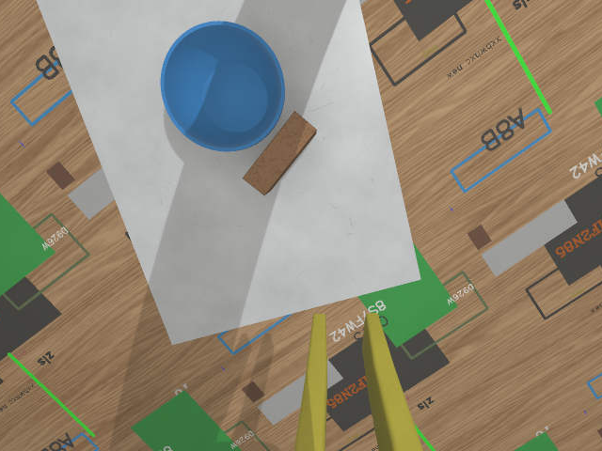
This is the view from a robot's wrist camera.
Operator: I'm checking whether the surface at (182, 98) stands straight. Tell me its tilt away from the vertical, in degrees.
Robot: 22°
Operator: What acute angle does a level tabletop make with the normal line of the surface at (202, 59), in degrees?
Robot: 30°
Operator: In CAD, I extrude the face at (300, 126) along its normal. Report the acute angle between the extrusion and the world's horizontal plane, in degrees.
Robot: 90°
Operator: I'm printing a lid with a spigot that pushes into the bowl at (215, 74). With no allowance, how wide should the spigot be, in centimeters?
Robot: 9 cm
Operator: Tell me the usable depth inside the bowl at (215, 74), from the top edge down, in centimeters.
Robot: 4 cm
